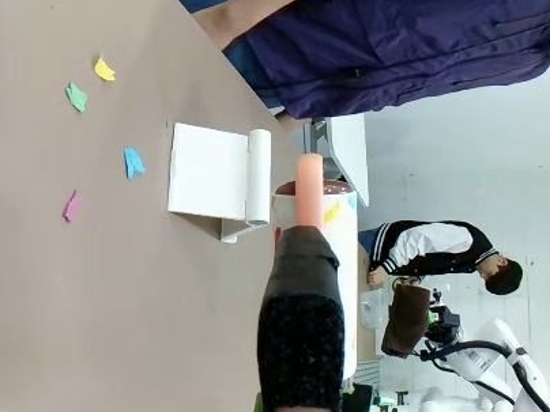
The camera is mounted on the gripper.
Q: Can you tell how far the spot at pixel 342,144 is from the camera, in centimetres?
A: 153.0
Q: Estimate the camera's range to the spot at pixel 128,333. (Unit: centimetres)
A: 42.0
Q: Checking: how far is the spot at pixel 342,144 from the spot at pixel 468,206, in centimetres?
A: 278.0
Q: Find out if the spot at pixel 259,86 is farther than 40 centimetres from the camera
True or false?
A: true
